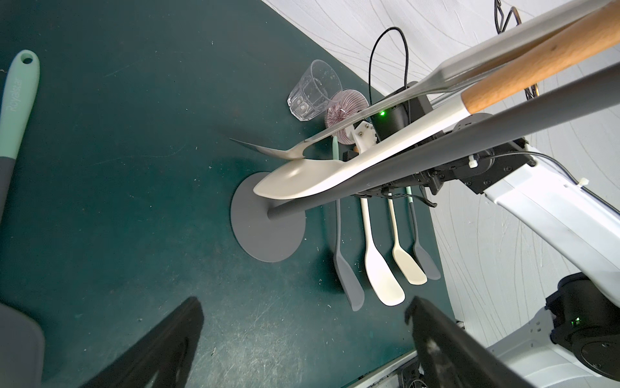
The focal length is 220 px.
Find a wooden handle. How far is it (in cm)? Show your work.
Position in the image: (545, 61)
Edge pixels: (538, 45), (554, 74)
Span in the image = sqrt((554 - 538)**2 + (74 - 45)**2) = 33 px
Actual span ~ 1.6 cm
Distance = focal length * actual span / span in the image = 220 * 1.6 / 33 = 10.7 cm
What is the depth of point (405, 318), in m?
0.516
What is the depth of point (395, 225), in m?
0.580
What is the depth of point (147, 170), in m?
0.265
